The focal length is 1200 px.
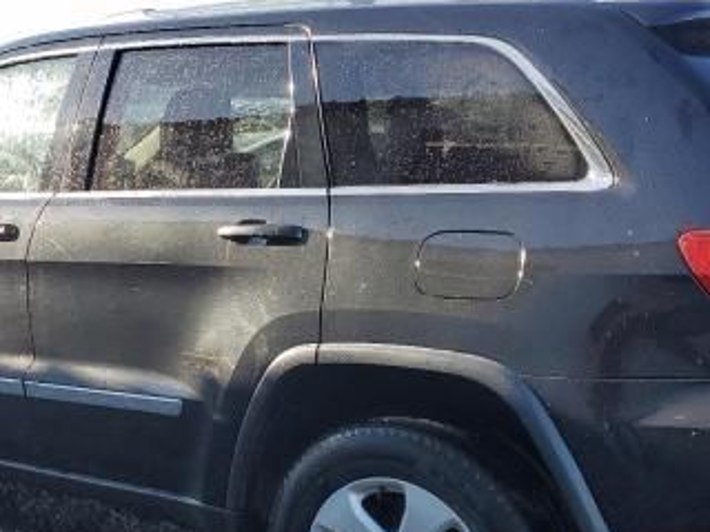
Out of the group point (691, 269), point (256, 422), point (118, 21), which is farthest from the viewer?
point (118, 21)

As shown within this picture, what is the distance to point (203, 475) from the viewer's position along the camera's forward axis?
3.35 m

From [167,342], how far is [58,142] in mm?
828

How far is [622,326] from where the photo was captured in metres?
2.70

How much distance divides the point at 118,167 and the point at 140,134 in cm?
12

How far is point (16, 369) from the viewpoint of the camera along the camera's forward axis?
372 centimetres

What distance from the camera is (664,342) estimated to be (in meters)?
2.66

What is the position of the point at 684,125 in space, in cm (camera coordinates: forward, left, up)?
(276, -74, 31)

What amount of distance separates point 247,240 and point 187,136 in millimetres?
481

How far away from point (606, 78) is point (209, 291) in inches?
46.5

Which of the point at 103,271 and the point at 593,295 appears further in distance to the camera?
the point at 103,271

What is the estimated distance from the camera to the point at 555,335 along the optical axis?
2.75m

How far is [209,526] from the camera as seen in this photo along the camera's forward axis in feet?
11.1

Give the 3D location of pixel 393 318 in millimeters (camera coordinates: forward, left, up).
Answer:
(2952, -95, -129)

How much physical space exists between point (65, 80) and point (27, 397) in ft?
3.34

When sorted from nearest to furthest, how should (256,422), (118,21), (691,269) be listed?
1. (691,269)
2. (256,422)
3. (118,21)

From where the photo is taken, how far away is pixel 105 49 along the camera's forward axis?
3.77 metres

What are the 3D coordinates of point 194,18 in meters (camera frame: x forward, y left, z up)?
(3.59, 0.48, 0.73)

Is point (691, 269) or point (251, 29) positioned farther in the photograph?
point (251, 29)

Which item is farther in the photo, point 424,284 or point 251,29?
point 251,29

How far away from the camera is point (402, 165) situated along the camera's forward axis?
3.07 m

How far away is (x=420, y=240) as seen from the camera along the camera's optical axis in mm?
2940

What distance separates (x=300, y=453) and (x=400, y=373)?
1.53 ft
